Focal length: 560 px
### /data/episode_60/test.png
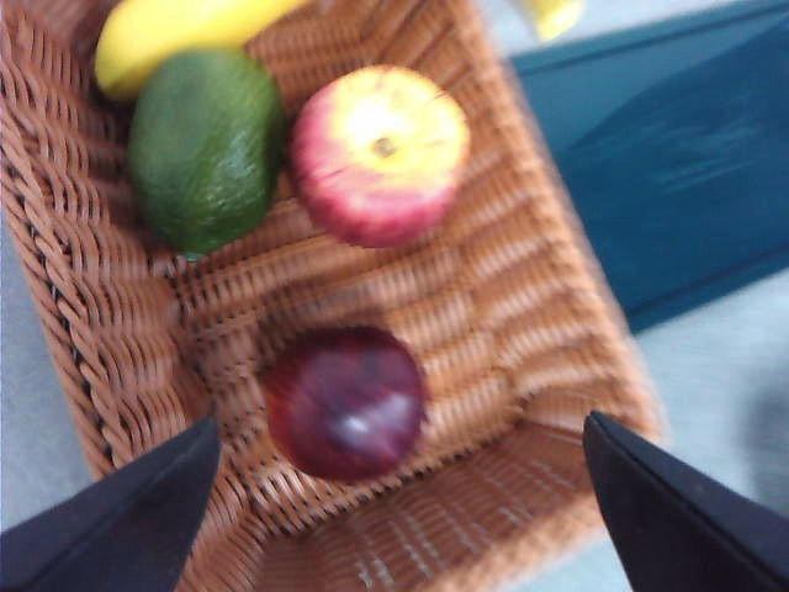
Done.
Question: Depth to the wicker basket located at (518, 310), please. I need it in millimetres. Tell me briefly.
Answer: Approximately 253 mm.

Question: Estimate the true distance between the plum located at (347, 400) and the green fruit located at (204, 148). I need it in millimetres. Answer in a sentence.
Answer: They're about 106 mm apart.

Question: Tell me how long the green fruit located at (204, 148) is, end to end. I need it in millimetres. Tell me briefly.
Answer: Estimated 79 mm.

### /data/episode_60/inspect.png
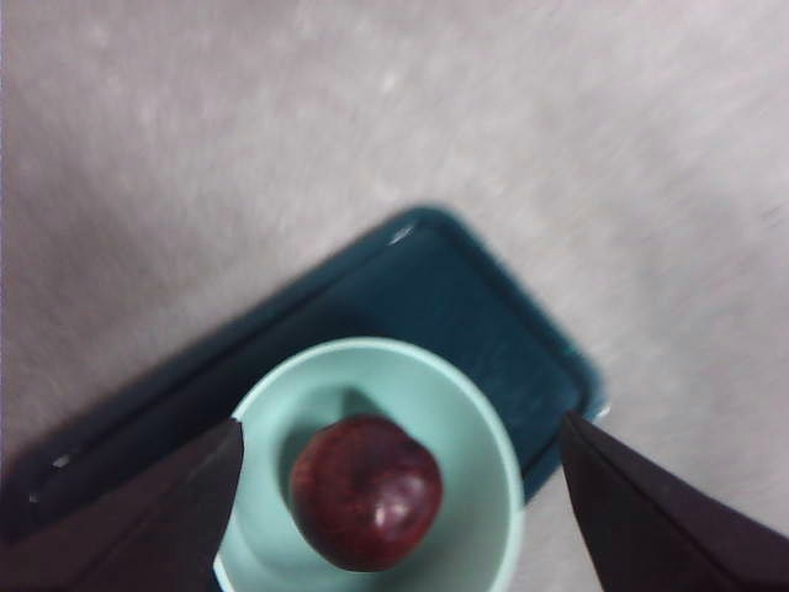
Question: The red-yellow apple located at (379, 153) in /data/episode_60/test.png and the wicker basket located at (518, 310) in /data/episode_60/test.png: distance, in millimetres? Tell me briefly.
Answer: 96 mm

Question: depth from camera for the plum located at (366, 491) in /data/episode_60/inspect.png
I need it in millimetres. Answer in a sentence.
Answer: The plum located at (366, 491) in /data/episode_60/inspect.png sits about 217 mm away.

